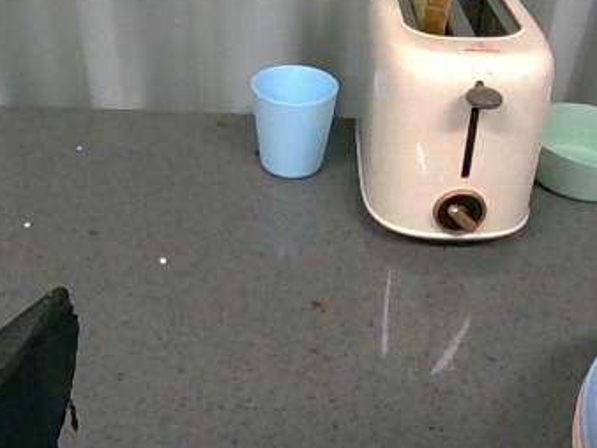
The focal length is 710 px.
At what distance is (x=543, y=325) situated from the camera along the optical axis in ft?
1.66

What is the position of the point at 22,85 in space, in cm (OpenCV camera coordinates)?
(-29.7, -14.9, 74.7)

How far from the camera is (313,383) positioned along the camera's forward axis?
45.4cm

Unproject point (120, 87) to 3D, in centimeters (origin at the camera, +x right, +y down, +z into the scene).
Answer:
(-18.4, -14.2, 72.1)

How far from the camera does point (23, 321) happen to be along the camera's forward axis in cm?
9.0

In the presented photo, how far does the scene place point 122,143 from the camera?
27.30 inches

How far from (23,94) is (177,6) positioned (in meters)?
0.20

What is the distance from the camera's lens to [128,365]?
0.46 meters

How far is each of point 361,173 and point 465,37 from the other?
0.499 ft

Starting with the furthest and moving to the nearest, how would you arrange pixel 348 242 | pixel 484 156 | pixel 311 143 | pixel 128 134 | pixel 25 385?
1. pixel 128 134
2. pixel 311 143
3. pixel 348 242
4. pixel 484 156
5. pixel 25 385

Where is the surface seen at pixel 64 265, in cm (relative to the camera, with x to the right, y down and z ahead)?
(-17.8, 3.1, 54.0)

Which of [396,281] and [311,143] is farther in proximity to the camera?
[311,143]

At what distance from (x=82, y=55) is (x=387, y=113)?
364mm

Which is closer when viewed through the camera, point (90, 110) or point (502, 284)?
point (502, 284)

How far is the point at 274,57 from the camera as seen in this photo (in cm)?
69.6

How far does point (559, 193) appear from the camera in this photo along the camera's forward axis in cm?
64.1

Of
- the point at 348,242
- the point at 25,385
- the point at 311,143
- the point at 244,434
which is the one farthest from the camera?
the point at 311,143

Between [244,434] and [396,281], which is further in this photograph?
[396,281]

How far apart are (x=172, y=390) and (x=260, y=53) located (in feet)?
1.20

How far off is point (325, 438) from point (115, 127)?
1.396 ft

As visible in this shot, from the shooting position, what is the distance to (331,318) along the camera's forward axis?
19.77 inches

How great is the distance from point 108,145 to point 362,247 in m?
0.28

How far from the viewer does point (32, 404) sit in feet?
0.28
